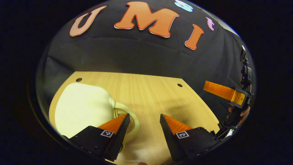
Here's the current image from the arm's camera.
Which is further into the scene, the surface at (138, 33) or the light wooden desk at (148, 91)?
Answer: The light wooden desk at (148, 91).
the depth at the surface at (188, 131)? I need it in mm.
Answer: 61 millimeters.
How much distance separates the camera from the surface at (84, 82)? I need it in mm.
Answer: 439 millimeters.
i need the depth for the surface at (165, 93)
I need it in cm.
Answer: 55.3 centimeters.
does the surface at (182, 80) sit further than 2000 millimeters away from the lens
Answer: Nope.
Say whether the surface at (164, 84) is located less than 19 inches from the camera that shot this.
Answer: Nope.
